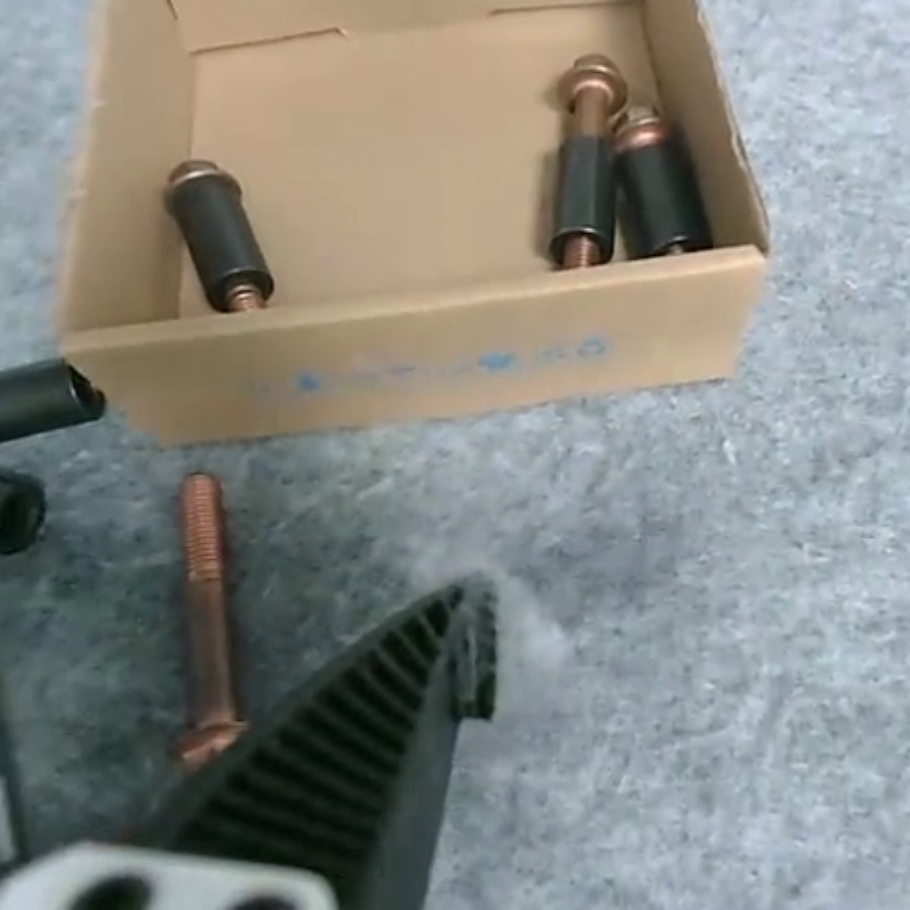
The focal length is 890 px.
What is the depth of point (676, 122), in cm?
26.4
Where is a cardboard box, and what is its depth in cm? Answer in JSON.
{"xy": [372, 94], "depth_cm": 28.6}
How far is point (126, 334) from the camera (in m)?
0.191
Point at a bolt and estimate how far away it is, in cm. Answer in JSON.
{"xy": [209, 680], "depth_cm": 20.1}
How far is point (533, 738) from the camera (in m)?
0.199
